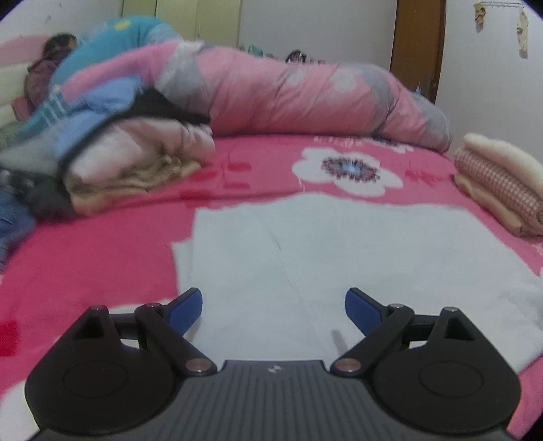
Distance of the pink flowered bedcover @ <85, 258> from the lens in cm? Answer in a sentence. The camera sees the pink flowered bedcover @ <85, 258> at a depth of 20.9 cm.
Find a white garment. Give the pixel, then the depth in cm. <322, 258>, 23.9 cm
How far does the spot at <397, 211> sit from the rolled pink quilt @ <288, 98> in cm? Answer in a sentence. The distance from the rolled pink quilt @ <288, 98> to the spot at <397, 211> is 42.5 cm.
